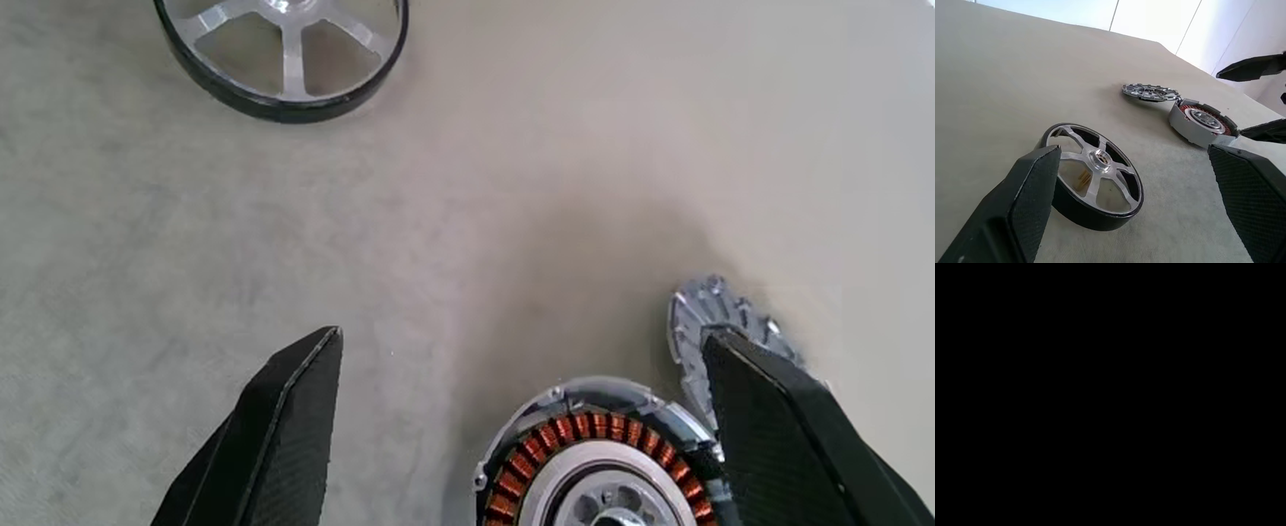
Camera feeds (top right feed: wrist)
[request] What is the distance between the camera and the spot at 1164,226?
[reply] 152 mm
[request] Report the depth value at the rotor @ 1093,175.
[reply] 132 mm
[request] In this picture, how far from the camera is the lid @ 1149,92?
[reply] 318 mm
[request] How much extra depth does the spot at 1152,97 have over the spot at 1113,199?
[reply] 147 mm
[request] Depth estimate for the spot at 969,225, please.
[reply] 54 mm
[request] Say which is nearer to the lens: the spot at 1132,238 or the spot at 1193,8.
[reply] The spot at 1132,238
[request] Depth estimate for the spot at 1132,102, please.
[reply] 305 mm
